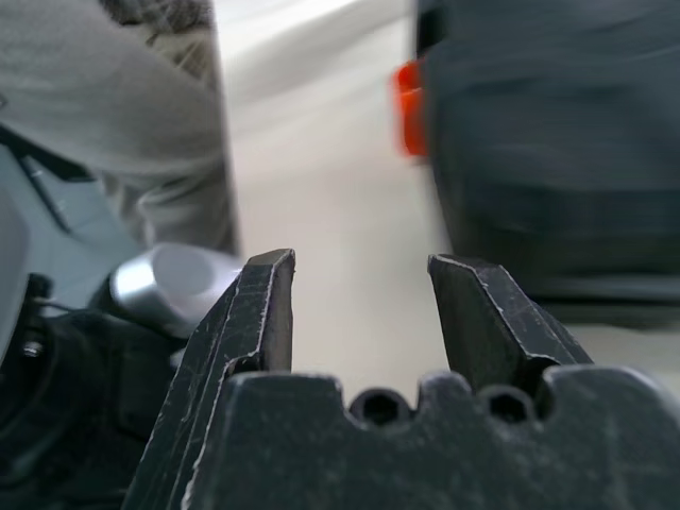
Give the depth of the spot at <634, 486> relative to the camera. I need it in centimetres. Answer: about 4.6 centimetres
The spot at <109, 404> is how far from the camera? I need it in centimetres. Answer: about 28.0 centimetres
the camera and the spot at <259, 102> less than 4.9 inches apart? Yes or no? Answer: no
